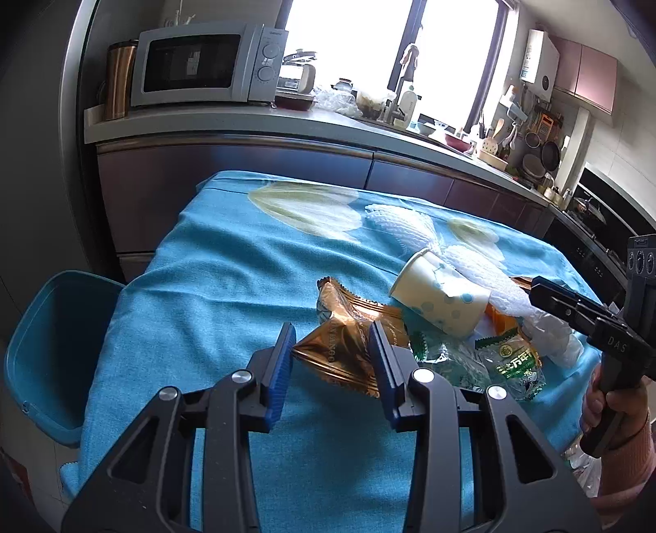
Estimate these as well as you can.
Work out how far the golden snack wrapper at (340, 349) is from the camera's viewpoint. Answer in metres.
0.113 metres.
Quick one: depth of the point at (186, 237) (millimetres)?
224 millimetres.
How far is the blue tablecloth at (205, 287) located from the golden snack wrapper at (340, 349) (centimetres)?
13.3 centimetres.
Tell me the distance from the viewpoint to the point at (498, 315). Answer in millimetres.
217 millimetres.
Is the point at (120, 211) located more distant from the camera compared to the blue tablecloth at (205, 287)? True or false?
True.
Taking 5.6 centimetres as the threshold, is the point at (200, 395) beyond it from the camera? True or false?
True.
